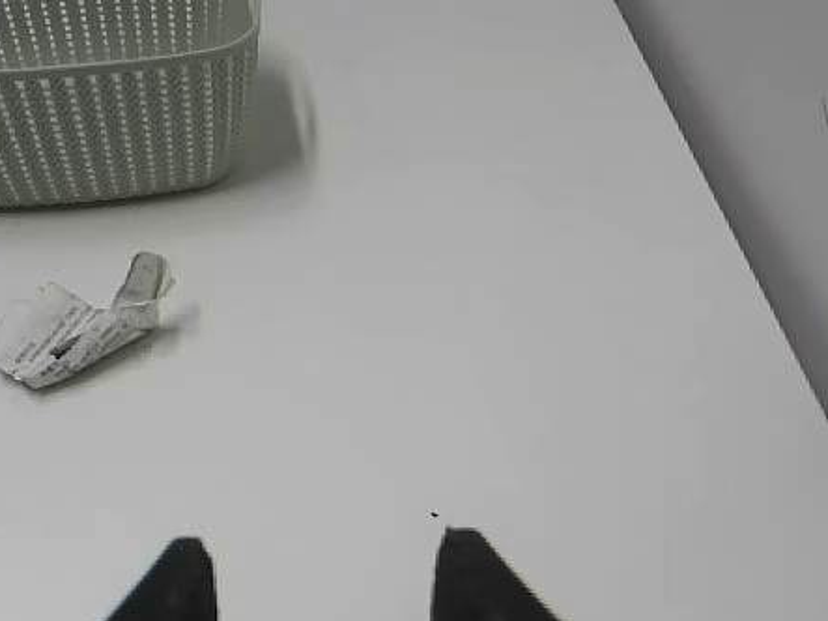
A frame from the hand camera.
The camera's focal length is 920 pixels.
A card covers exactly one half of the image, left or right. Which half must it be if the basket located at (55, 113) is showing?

Right

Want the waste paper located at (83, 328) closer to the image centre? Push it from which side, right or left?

Left

